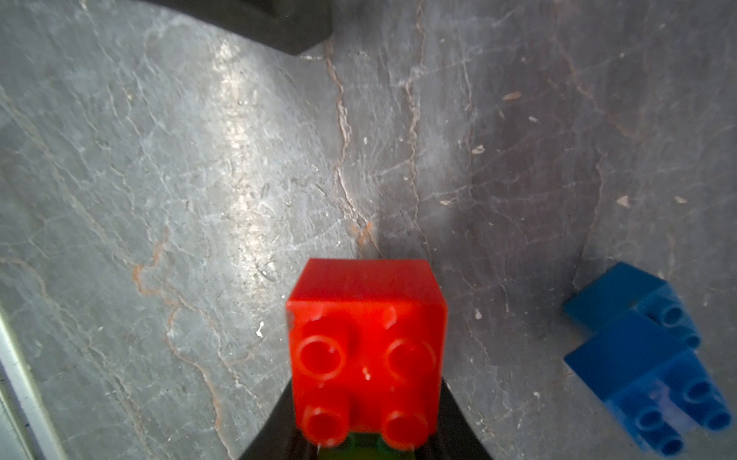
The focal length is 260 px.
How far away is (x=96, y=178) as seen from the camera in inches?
4.06

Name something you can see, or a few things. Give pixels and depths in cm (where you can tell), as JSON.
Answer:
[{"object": "close red brick", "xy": [365, 350]}, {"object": "grey floor", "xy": [239, 167], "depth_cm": 10.3}]

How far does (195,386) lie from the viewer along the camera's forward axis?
12.9 centimetres

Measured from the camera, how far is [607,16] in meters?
0.092

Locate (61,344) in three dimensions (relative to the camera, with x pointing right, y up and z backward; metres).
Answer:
(-0.143, -0.054, -0.122)

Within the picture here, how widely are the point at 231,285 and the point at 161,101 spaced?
0.073 metres

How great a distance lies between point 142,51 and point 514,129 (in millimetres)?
140

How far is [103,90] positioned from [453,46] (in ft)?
0.425

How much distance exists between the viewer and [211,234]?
0.360 ft

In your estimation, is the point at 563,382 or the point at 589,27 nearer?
the point at 589,27

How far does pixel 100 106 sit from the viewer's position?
96mm

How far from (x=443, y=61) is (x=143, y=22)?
10.7cm

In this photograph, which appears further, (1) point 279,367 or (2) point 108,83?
(1) point 279,367

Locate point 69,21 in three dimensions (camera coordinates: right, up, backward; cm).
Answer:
(-10.2, 6.6, -8.9)

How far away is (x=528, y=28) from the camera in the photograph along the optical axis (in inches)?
3.63

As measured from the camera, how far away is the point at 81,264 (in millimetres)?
112

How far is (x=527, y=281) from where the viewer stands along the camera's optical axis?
118 millimetres
